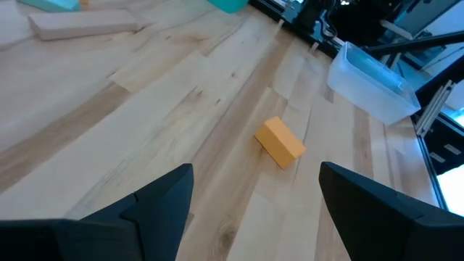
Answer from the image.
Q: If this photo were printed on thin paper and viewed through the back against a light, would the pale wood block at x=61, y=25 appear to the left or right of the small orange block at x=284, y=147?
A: right
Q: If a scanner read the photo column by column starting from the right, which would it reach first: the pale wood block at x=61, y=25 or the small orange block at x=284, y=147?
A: the small orange block
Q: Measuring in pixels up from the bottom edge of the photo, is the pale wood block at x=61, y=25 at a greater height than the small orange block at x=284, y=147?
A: yes
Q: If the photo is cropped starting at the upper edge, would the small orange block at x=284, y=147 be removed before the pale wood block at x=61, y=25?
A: no
